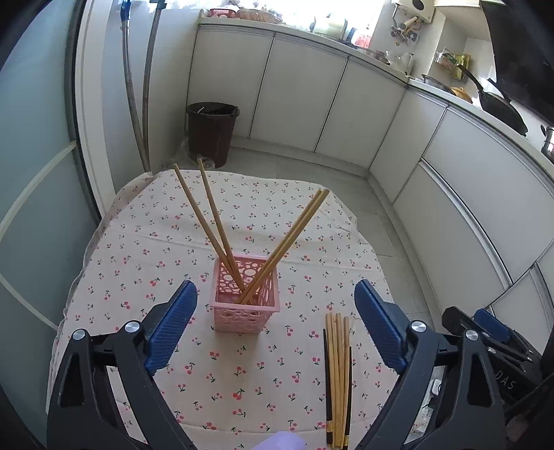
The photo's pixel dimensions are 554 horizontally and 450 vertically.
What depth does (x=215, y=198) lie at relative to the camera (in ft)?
1.544

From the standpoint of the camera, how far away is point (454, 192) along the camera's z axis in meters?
0.631

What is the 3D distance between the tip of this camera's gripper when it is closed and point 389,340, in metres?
0.077

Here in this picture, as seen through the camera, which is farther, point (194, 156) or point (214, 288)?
point (194, 156)

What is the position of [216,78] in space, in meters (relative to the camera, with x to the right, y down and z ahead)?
(-0.320, -0.782, 0.905)

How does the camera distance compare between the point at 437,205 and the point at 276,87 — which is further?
the point at 276,87

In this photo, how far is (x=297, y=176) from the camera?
1170 millimetres

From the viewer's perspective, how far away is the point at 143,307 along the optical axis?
0.267 metres

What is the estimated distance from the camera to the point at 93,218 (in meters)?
0.340

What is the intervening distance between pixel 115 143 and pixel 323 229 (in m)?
0.645

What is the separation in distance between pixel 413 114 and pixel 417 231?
0.636 m

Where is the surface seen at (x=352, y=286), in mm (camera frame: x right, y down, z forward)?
(151, 121, 397)

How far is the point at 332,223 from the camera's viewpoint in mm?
508

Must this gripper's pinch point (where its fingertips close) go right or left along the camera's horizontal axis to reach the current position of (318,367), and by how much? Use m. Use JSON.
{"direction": "right", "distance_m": 0.063}

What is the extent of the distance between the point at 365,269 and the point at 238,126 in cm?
104.0

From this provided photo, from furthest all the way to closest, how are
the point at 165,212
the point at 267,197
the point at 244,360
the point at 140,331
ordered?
the point at 267,197 > the point at 165,212 > the point at 244,360 > the point at 140,331

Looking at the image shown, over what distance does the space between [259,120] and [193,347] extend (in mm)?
1146

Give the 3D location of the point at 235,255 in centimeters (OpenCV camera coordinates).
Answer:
(-5.2, 3.8, 26.4)

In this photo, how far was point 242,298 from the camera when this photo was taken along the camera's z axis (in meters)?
0.270

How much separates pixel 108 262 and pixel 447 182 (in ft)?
3.660

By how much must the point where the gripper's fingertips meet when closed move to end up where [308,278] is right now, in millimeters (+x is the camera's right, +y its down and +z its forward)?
(59, 63, 259)

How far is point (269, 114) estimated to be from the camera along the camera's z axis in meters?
1.075

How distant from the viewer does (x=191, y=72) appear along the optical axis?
86.0 centimetres

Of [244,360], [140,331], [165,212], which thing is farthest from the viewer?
[165,212]

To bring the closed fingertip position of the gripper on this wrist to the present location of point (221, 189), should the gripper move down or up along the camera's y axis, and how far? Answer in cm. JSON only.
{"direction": "up", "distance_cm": 12.2}

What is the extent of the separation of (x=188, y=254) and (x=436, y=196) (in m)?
0.950
